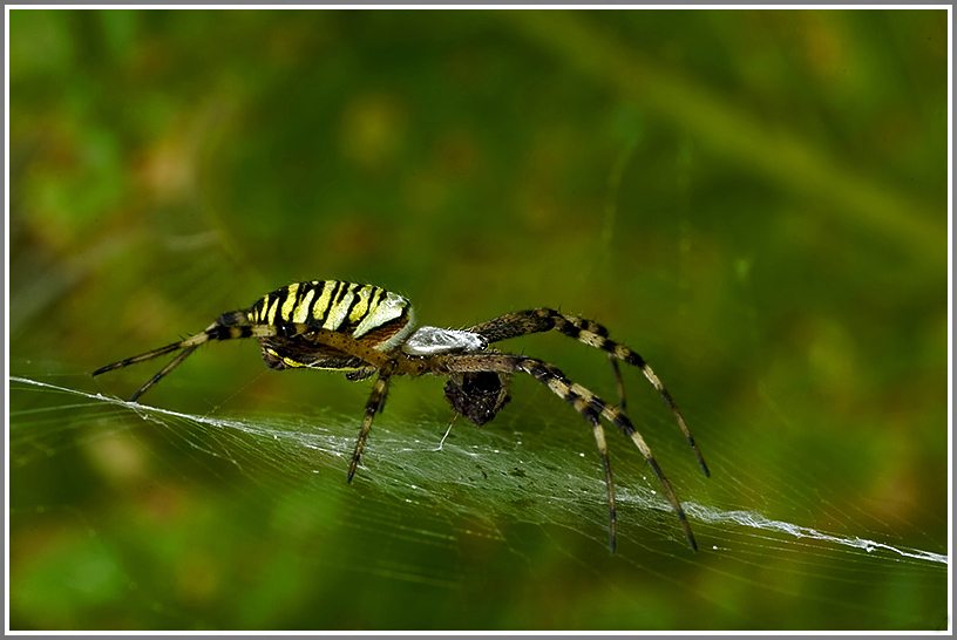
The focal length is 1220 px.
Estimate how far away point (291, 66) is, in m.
0.087
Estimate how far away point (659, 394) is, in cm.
8.4
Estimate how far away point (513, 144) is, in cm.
8.7
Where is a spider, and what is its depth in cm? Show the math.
Pixel: (426, 351)
Opposite edges: (97, 369), (684, 421)
Apparent size = √((684 - 97)² + (421 - 369)²) = 589 px
True size ≈ 3.8 cm
Depth = focal length · true size / apparent size = 1220 · 3.8 / 589 = 7.9 cm
